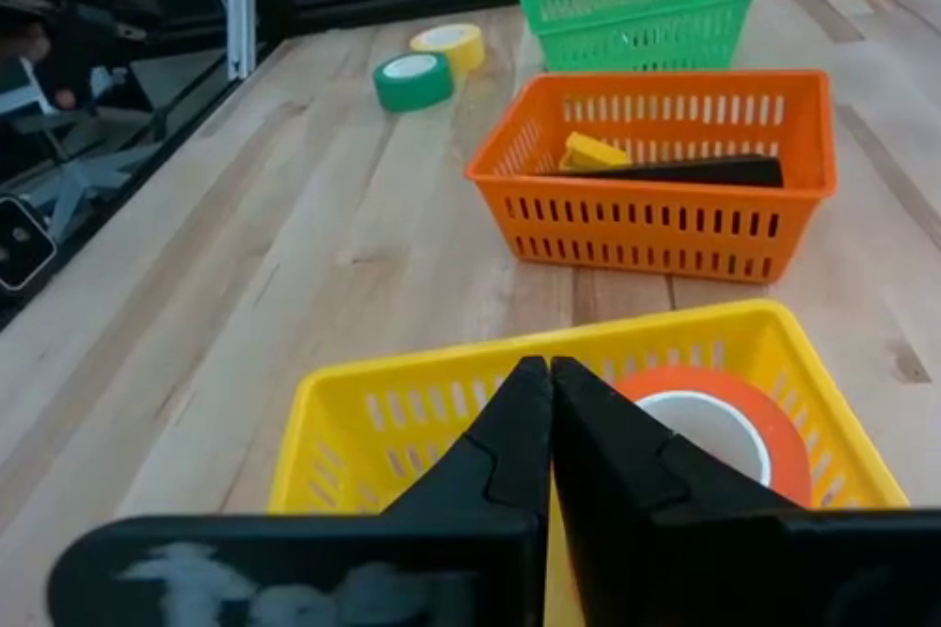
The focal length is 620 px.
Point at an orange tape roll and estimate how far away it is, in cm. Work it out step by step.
Position in the image: (699, 400)
Edge pixels: (646, 369), (807, 465)
Apparent span = √((807 − 646)² + (465 − 369)²) = 187 px
True span ≈ 4.8 cm
Distance from the camera = focal length × true span ÷ apparent span = 620 × 4.8 ÷ 187 = 15.9 cm
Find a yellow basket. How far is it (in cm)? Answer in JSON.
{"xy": [385, 410], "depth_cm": 19.7}
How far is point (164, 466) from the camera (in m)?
0.25
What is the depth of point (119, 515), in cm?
23.3
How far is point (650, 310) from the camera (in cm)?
26.9
